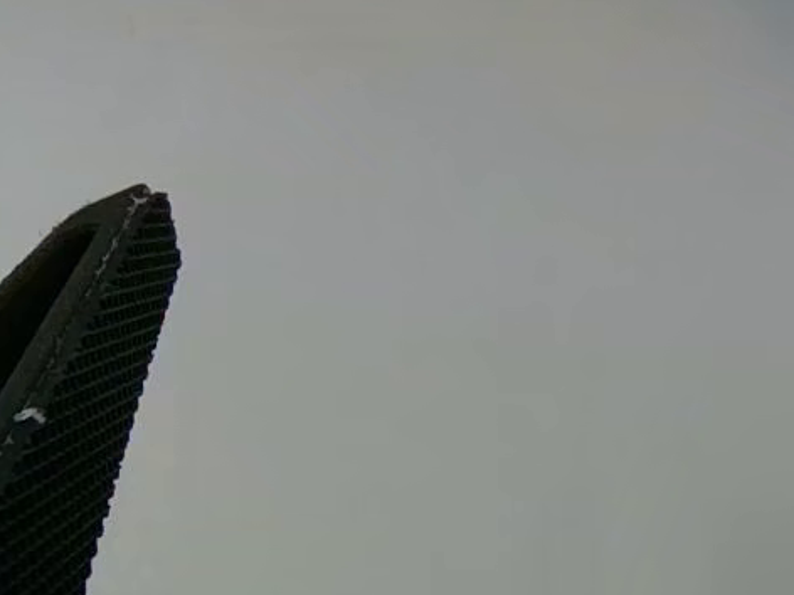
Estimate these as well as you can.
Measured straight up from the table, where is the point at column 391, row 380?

0.000 m

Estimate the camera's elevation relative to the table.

0.216 m

